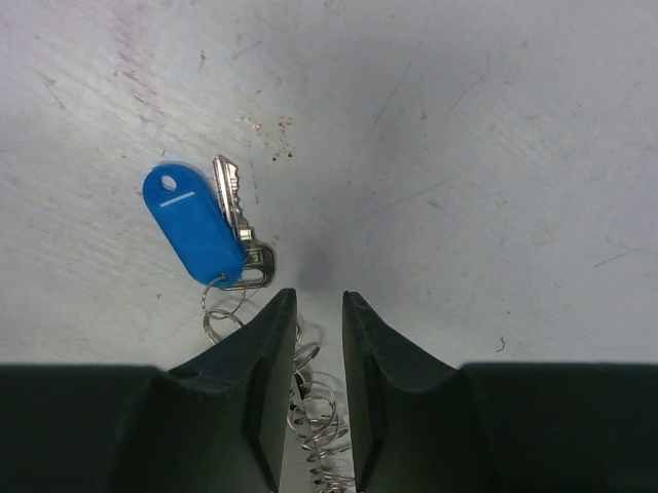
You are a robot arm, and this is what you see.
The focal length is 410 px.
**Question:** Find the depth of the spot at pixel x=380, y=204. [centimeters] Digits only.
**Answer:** 14.6

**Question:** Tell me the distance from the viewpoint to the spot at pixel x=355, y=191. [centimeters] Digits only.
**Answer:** 14.3

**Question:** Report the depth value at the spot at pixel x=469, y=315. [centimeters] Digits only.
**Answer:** 17.4

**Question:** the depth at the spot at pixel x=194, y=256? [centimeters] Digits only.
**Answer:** 14.6

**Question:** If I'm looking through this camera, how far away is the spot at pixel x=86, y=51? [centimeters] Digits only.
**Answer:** 11.6

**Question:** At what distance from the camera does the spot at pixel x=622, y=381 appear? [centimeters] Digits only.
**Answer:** 3.3

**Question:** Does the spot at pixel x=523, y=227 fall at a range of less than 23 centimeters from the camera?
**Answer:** Yes.

